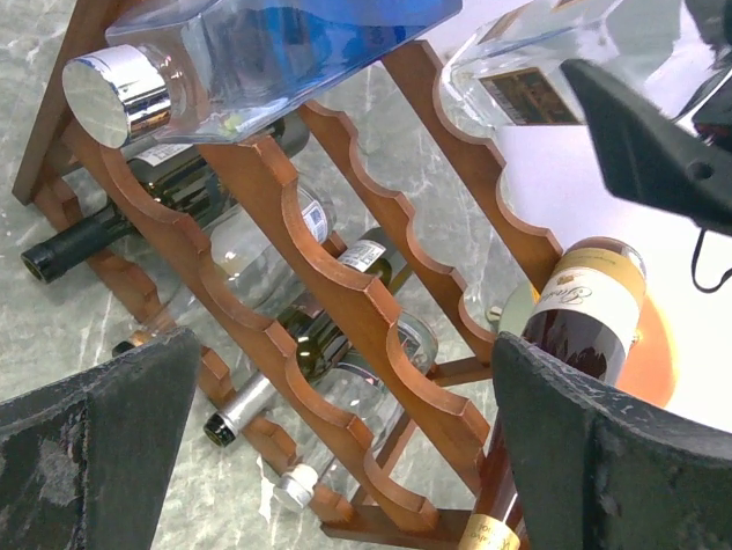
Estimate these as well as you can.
1. From the camera's point of view, does the pale silver cap at (118, 99) need to move closer or farther to get to the black cap at (220, 433)?
A: farther
B: closer
A
2. So the gripper opens to 0.015 metres. Is the pale silver cap at (118, 99) too wide for it?
A: Yes
B: No
A
3. If the robot picked up the black cap at (220, 433) and carried it over to the pale silver cap at (118, 99), would it move up or down in the image?
A: down
B: up
B
